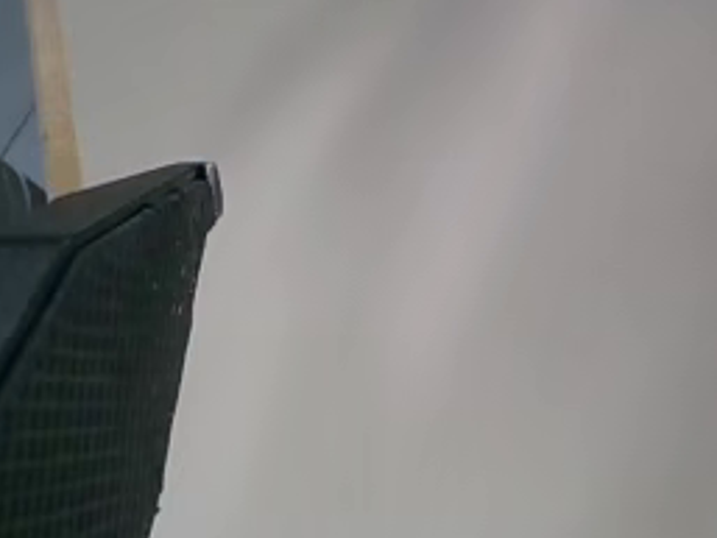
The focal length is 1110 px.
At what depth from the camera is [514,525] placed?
162mm

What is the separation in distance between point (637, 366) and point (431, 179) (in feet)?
0.160

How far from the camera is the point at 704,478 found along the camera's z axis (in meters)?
0.160

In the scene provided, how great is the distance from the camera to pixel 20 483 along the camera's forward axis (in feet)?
0.231

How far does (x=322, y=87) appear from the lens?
8.16 inches

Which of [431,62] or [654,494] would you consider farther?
[431,62]

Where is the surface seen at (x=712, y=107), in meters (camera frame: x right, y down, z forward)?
(0.063, -0.029, 0.191)

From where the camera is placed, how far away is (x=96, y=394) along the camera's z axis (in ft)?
0.265

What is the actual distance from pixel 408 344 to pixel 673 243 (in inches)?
1.82

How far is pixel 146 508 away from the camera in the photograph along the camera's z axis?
3.56 inches

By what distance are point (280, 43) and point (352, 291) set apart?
2.24 inches

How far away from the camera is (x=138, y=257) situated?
8.8 centimetres

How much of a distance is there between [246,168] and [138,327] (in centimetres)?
11.5

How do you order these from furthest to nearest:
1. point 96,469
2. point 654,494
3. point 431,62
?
point 431,62 > point 654,494 > point 96,469

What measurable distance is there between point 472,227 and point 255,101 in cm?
5.0

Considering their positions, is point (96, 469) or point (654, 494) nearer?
point (96, 469)

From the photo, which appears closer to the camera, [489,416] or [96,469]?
[96,469]

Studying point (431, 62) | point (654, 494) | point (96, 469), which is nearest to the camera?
point (96, 469)

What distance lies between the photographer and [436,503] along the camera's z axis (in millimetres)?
166

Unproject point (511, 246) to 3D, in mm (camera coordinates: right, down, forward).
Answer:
(25, -4, 184)

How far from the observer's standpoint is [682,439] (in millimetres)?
163

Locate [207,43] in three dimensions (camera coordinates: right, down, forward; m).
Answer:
(-0.029, -0.044, 0.217)

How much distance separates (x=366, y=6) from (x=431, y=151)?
0.038m
